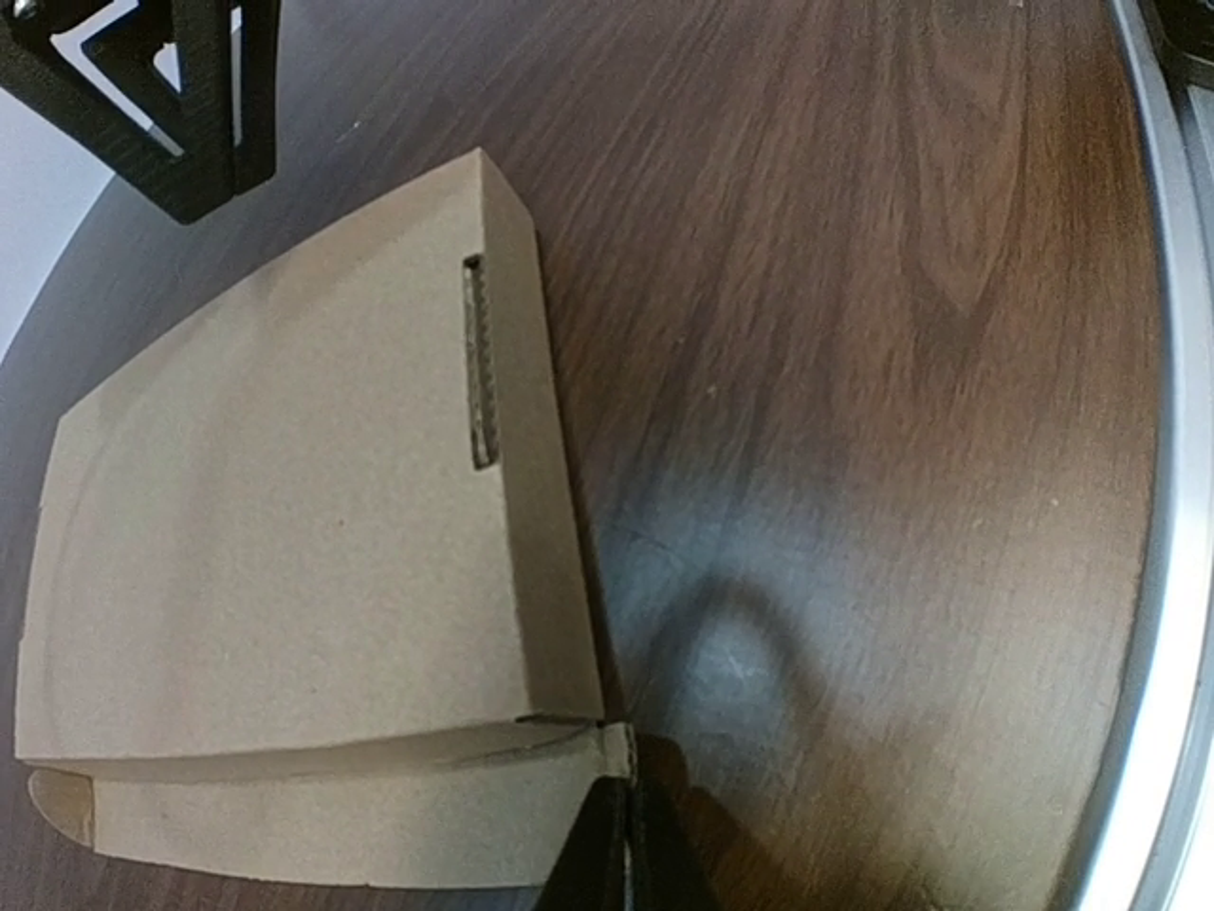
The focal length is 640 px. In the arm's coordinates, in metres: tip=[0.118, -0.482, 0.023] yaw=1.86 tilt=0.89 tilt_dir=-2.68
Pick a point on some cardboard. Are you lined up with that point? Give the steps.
Cardboard: at (310, 646)
Where the gripper would land, going straight down: (643, 801)
Offset right in the image ≈ -0.045 m
Offset up in the image ≈ 0.022 m
Image right, in the arm's axes = (cos(yaw), sin(yaw)) = (cos(1.86), sin(1.86)) = (-0.285, 0.958)
Image up, in the arm's axes = (-sin(yaw), cos(yaw)) = (-0.958, -0.285)
Move = offset right × image right + offset up × image up = -0.045 × (-0.285, 0.958) + 0.022 × (-0.958, -0.285) = (-0.008, -0.049) m
Goal = tip + move = (0.118, -0.482) + (-0.008, -0.049) = (0.110, -0.531) m
Length of the move = √((-0.008)² + (-0.049)²) = 0.050 m
Lined up (within 0.02 m)? 0.050 ≥ 0.02, so no
